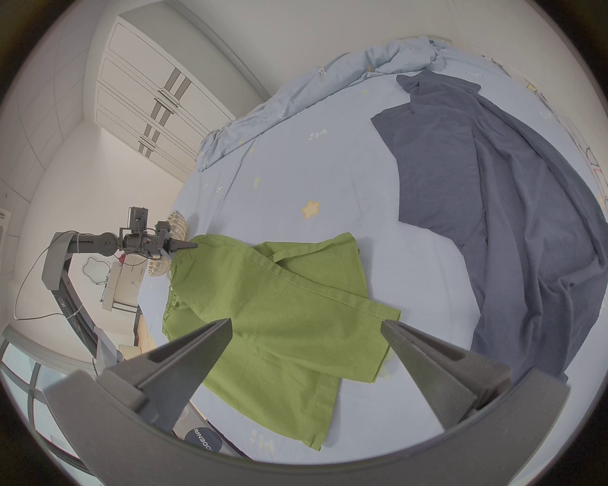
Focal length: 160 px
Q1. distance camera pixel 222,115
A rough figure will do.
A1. approximately 101 centimeters

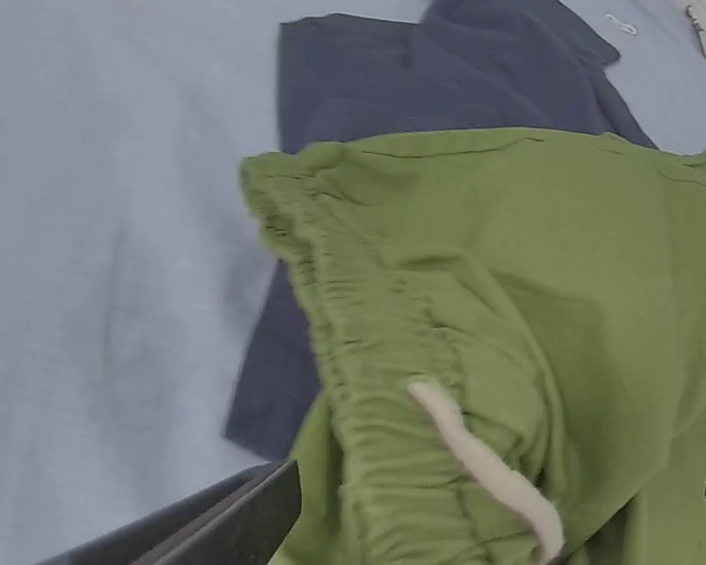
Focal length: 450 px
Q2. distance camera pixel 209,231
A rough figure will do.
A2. approximately 21 centimeters

